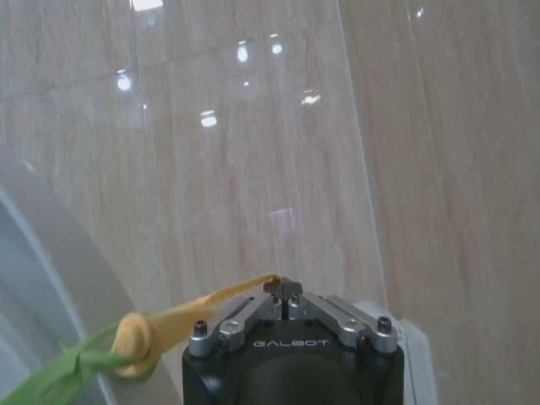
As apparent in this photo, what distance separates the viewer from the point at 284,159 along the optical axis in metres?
0.644

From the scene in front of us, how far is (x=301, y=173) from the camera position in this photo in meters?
0.640

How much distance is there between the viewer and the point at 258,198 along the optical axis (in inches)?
25.16

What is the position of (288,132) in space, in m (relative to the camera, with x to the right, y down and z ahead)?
(0.038, -0.134, 0.649)

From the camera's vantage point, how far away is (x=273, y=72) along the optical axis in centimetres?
66.3

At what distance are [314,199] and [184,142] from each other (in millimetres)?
328

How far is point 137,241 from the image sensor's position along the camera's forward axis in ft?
2.083

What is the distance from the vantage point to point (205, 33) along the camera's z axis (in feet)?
2.208

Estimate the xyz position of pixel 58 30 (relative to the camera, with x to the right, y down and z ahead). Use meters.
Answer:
(-0.541, -0.334, 0.676)

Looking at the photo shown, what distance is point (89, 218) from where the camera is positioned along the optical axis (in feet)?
2.099

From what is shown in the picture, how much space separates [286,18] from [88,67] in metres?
0.504

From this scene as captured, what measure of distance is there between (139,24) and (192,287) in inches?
20.11

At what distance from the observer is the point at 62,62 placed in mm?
669

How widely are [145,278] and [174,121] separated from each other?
0.945ft

